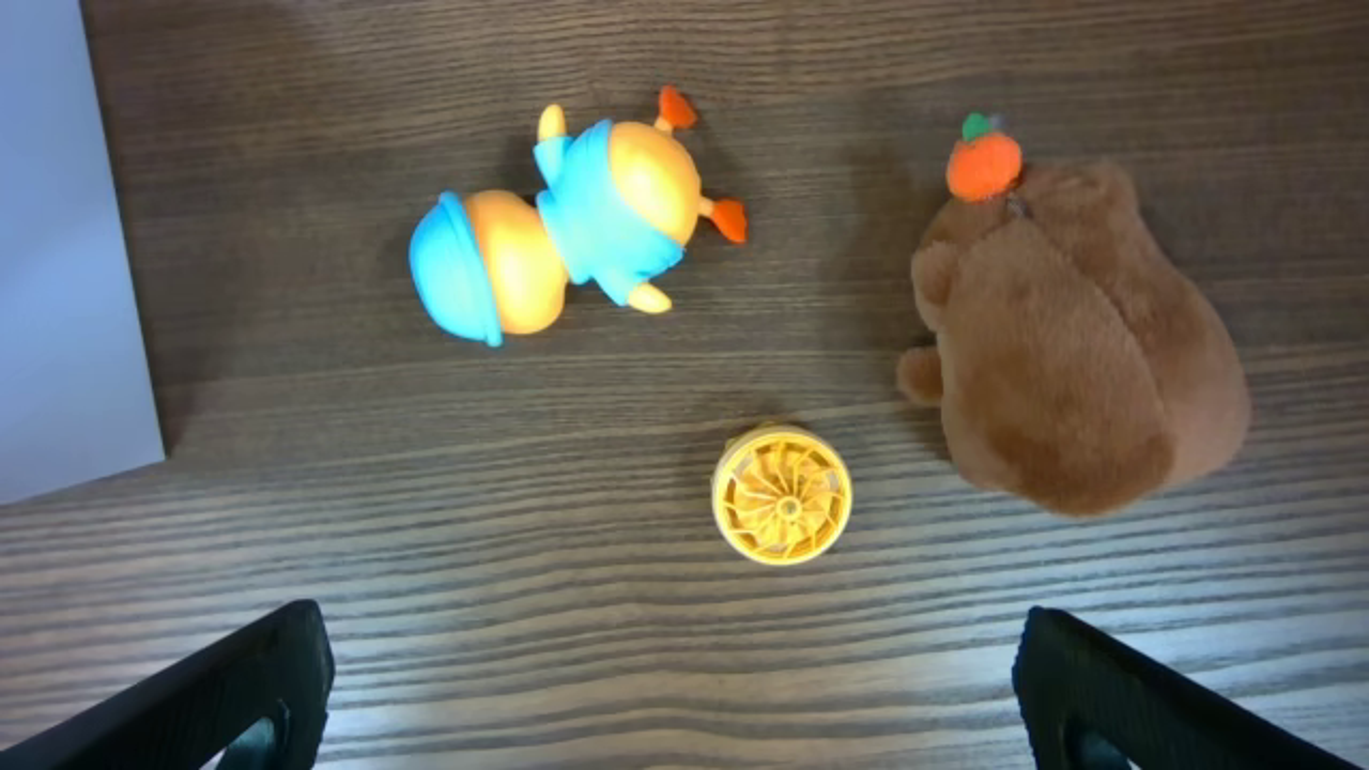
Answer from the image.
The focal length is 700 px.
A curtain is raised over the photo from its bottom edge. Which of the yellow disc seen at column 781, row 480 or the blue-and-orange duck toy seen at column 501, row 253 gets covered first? the yellow disc
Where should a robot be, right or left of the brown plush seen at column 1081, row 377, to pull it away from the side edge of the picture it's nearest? left
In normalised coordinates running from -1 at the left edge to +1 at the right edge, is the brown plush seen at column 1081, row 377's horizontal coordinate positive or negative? positive
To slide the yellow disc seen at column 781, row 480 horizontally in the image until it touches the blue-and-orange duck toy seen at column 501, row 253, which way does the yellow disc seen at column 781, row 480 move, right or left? left
